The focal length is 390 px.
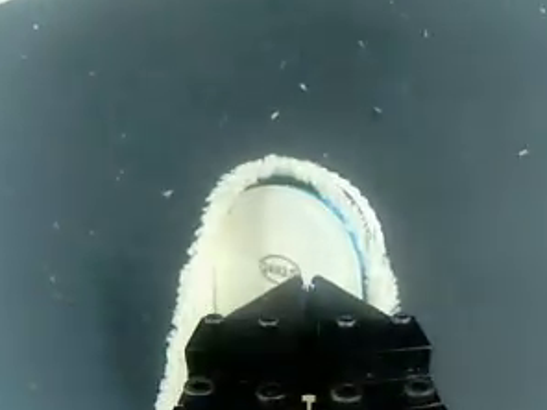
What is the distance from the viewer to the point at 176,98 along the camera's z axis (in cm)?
18.8

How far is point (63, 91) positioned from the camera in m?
0.203

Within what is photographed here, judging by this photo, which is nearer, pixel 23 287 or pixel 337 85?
pixel 337 85

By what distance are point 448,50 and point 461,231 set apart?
8.5 centimetres

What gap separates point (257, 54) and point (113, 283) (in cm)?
14.3

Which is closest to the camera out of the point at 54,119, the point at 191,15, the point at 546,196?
the point at 546,196

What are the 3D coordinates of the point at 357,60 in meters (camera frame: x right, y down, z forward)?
(0.039, -0.067, 0.169)

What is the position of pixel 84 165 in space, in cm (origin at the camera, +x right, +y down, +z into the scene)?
(-10.7, -1.9, 20.1)

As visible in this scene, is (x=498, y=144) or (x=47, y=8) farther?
(x=47, y=8)

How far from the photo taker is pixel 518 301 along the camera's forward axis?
0.159m

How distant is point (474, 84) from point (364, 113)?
5.5 cm

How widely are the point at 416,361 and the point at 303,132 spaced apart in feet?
0.398

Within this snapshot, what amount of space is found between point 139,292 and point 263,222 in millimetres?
102

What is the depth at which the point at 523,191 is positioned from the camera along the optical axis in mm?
156

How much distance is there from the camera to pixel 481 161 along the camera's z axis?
6.30 inches

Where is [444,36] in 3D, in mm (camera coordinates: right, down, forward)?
(81, -79, 160)

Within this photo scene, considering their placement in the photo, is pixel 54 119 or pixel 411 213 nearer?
pixel 411 213

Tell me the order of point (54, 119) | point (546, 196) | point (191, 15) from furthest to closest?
1. point (54, 119)
2. point (191, 15)
3. point (546, 196)

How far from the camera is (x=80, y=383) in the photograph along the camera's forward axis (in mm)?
210

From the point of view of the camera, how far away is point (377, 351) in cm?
8.0

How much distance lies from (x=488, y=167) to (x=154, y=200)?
16.2 cm

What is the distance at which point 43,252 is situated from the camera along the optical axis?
0.690ft

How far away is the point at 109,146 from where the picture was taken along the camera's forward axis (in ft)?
0.645
